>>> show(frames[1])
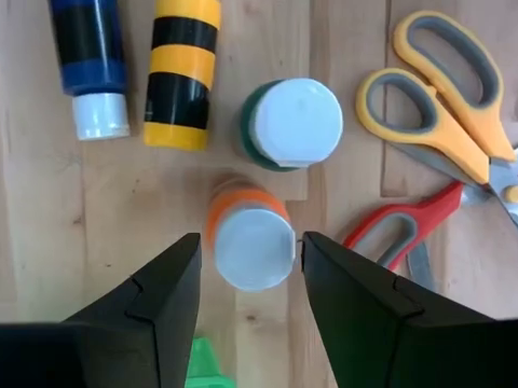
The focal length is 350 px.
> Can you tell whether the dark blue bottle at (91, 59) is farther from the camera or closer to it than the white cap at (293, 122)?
farther
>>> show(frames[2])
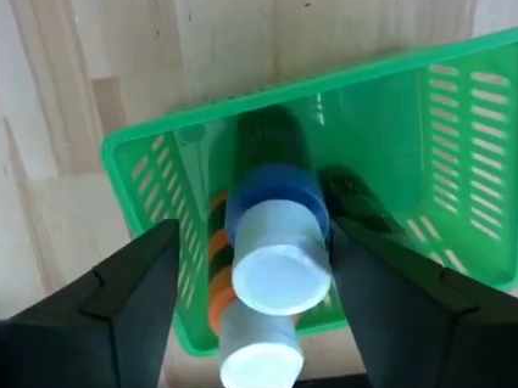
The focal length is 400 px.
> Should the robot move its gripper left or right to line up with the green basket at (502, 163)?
right
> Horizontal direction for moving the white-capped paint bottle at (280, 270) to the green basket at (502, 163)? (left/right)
right
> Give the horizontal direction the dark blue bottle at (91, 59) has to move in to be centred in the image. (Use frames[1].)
right
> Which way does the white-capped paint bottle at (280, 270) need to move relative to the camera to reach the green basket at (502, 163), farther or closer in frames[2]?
farther
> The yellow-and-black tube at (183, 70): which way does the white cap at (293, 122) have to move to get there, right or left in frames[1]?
left
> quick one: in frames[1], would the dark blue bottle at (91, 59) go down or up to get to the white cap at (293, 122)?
down
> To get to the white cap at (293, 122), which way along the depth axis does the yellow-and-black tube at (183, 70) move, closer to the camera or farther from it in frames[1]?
closer
